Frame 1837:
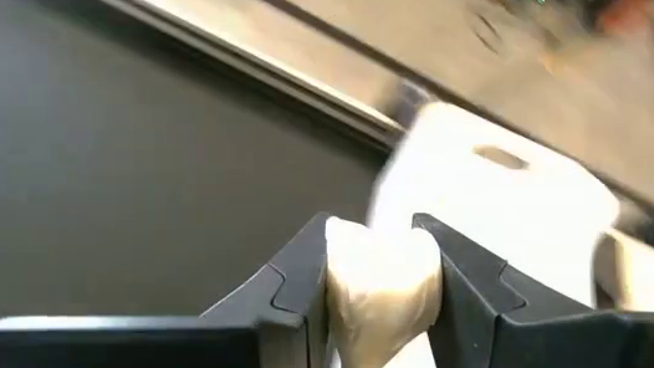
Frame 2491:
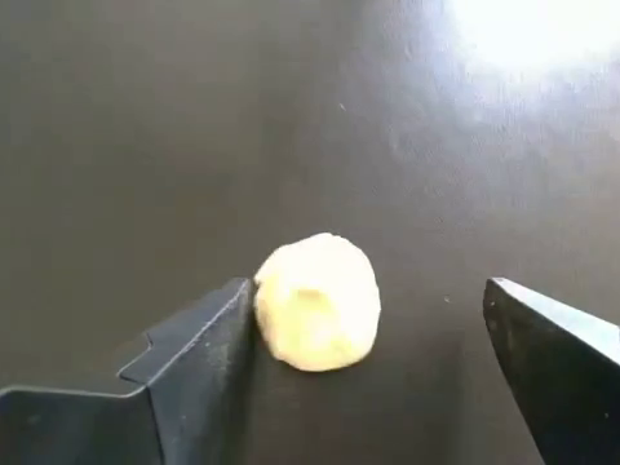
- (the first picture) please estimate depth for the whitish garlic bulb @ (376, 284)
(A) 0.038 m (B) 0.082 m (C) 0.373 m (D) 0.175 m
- B
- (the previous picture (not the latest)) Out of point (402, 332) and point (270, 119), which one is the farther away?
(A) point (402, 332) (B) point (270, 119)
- B
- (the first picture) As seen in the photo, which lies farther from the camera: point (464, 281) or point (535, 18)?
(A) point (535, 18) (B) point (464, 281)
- A
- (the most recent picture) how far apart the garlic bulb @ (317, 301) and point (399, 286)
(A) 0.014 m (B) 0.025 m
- B
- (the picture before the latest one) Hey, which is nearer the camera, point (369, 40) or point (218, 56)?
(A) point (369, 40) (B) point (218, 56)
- B
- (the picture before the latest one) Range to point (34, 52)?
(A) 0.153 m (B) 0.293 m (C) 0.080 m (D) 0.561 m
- B
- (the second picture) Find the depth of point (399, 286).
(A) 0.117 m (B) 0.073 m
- A
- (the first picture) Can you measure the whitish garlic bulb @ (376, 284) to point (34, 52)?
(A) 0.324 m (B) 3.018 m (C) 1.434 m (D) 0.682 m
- A
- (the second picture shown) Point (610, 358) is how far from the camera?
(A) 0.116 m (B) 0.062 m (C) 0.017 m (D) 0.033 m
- B
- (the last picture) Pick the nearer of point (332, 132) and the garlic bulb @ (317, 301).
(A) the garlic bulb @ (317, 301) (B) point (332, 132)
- A
